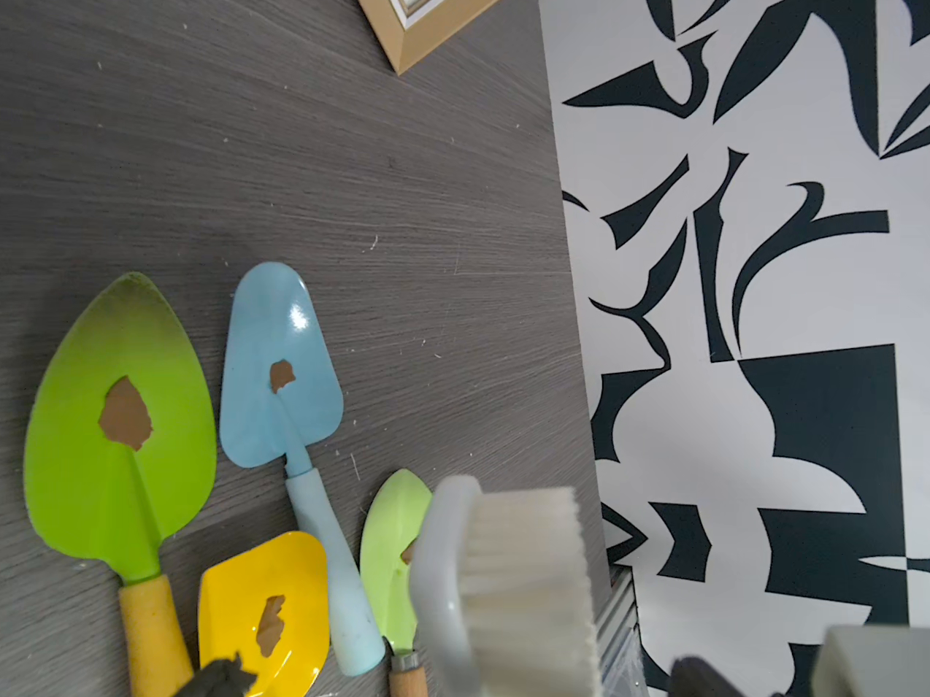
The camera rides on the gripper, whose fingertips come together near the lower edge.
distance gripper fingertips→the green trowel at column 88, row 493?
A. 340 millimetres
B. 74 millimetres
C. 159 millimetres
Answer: C. 159 millimetres
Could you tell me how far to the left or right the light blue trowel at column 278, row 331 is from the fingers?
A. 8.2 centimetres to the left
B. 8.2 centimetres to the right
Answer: A. 8.2 centimetres to the left
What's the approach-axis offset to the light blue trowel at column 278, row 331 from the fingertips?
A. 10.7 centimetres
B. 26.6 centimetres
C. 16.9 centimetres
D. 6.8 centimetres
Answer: C. 16.9 centimetres
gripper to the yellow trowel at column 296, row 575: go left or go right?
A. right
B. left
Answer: B. left
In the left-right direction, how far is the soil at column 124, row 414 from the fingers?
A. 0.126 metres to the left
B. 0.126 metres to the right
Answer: A. 0.126 metres to the left
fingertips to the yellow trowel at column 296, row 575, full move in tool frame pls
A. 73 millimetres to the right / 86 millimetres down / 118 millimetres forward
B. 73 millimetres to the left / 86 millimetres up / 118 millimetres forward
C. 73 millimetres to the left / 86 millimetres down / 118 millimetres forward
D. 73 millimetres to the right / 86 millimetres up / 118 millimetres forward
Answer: C. 73 millimetres to the left / 86 millimetres down / 118 millimetres forward
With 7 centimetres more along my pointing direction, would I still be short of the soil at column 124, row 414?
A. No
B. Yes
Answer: B. Yes
